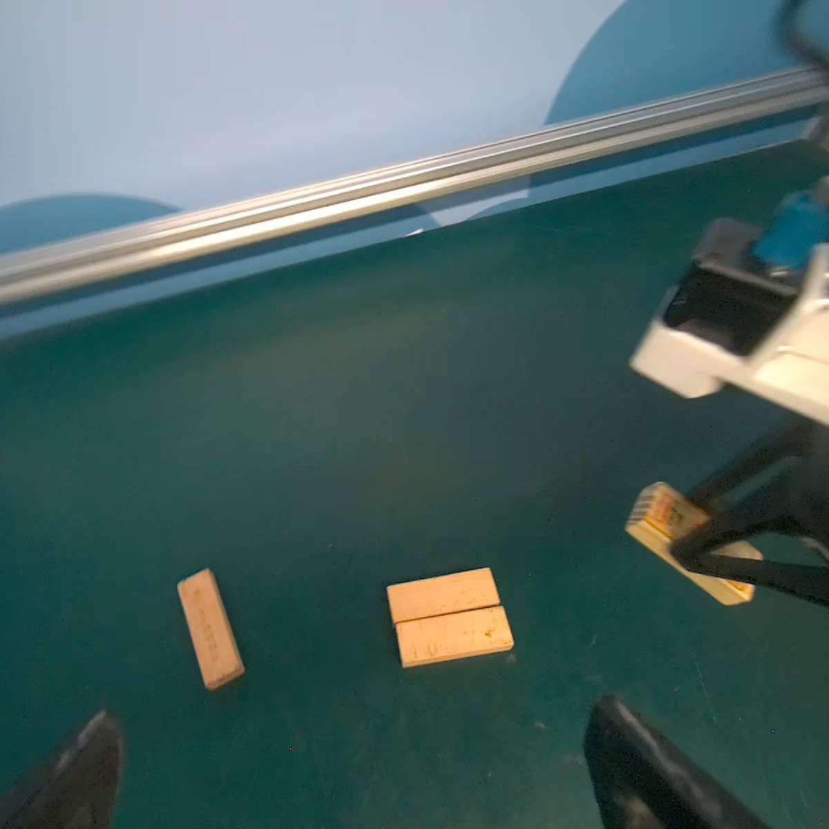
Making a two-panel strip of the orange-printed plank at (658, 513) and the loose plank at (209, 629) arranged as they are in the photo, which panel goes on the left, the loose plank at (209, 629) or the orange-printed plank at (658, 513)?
the loose plank

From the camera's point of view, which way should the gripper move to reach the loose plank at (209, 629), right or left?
left

